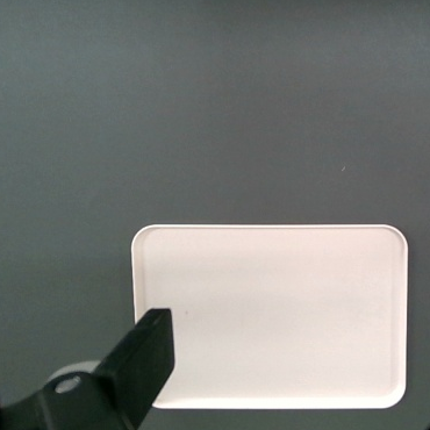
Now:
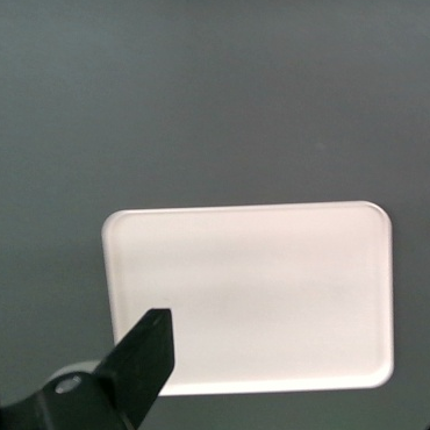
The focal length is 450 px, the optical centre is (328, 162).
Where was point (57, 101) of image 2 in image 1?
[95, 118]
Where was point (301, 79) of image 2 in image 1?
[327, 105]
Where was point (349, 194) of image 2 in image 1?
[369, 217]
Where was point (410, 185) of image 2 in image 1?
[429, 210]
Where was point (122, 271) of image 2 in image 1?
[147, 283]
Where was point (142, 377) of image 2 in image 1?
on the gripper
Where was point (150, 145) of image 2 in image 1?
[180, 163]
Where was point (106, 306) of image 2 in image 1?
[129, 316]
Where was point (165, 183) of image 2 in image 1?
[193, 199]
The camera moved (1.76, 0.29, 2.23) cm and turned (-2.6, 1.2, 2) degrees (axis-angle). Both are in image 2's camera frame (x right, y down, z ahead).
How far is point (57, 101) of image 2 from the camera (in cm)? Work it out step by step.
Same point in image 1: (95, 118)
Lens distortion: small
With the camera's turn undone = (95, 118) rotated by (2.6, -1.2, -2) degrees = (80, 105)
Shift in x = 80 - 57 = 23 px
Pixels from centre = 80 - 328 = -248 px
Depth = (focal length * move right - pixels from centre * move ahead) / shift = (450 * 1.76 - (-248) * 2.23) / 23 = (792 - (-553.04)) / 23 = 1345.04 / 23 = 58.5 cm
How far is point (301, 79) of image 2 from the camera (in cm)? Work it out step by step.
Same point in image 1: (327, 105)
Lens distortion: small
With the camera's turn undone = (327, 105) rotated by (2.6, -1.2, -2) degrees = (315, 84)
Shift in x = 315 - 301 = 14 px
Pixels from centre = 315 - 328 = -13 px
Depth = (focal length * move right - pixels from centre * move ahead) / shift = (450 * 1.76 - (-13) * 2.23) / 14 = (792 - (-28.99)) / 14 = 820.99 / 14 = 58.6 cm
